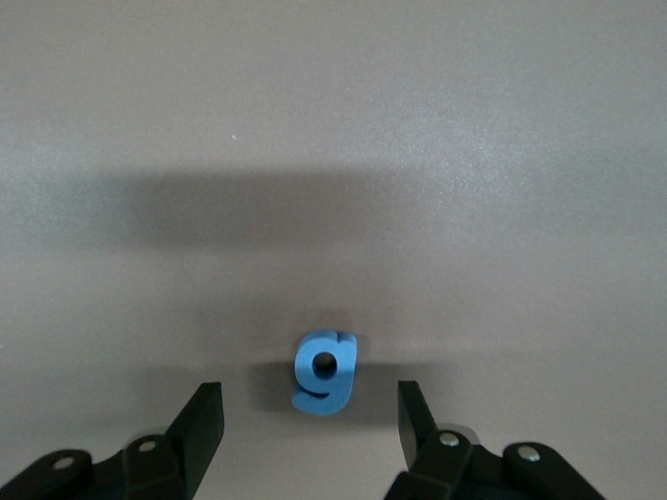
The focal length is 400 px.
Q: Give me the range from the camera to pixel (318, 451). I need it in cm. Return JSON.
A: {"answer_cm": 17.0}
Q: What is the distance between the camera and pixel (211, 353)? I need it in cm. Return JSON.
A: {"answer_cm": 16.4}
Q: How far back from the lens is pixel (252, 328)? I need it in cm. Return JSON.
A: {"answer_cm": 16.2}
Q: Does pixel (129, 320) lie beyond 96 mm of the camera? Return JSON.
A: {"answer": true}
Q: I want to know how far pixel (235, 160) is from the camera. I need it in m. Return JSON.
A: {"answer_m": 0.152}
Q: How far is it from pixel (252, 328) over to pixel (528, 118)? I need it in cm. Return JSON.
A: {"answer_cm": 13.2}
